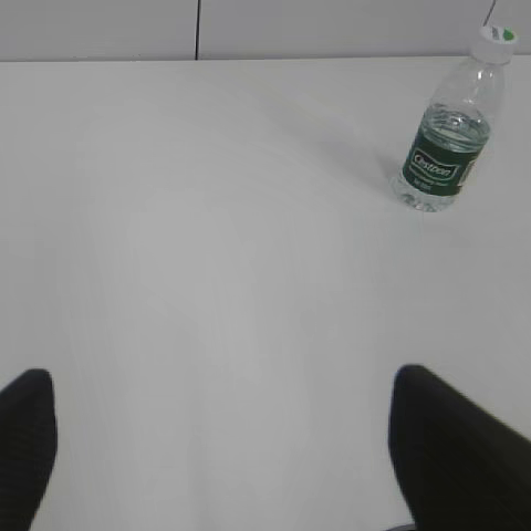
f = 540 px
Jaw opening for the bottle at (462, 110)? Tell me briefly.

Looks like 2.3 in.

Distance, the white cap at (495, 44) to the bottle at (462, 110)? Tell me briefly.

They're about 2.4 in apart.

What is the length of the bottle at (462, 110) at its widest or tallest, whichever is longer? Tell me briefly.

Roughly 6.8 in.

